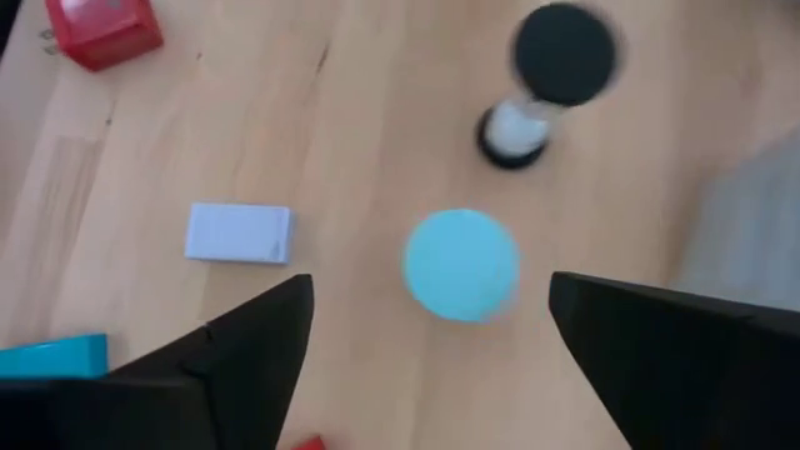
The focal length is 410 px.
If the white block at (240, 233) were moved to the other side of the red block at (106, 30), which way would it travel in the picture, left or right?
left
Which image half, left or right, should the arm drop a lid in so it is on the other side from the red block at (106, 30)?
right
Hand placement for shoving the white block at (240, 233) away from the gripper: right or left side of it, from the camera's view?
right
